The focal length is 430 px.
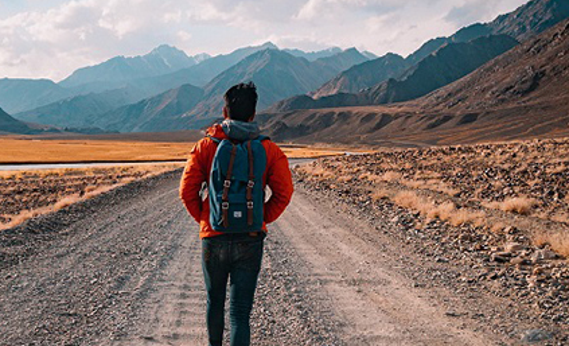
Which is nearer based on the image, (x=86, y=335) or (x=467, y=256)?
(x=86, y=335)

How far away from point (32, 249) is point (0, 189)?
23002 millimetres

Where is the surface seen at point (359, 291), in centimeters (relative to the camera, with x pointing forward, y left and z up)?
(695, -117, -188)

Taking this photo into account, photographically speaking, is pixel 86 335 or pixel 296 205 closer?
pixel 86 335

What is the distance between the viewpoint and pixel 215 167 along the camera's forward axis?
3.61m

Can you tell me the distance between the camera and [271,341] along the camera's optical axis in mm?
5038

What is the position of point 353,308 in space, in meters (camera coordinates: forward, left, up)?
(6.15, -0.95, -1.92)

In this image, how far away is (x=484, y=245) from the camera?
9.70 meters

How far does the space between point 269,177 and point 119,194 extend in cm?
1926

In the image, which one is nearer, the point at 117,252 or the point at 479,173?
the point at 117,252

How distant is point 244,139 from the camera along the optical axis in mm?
3701

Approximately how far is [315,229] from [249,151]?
8889mm

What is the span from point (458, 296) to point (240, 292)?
4.36m

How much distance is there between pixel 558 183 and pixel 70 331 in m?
17.3

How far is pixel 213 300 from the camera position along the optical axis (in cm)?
397

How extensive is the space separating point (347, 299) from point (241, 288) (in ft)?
10.5

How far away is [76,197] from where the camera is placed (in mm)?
19764

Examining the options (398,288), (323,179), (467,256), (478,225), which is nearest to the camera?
(398,288)

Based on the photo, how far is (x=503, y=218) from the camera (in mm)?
11974

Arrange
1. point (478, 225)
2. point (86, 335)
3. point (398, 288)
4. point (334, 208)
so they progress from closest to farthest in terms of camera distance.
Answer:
point (86, 335), point (398, 288), point (478, 225), point (334, 208)

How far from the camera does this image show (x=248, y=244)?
3739mm

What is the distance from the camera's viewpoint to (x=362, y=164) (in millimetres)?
35842

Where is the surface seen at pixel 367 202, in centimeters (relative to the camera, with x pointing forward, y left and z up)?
(1711, -312, -117)
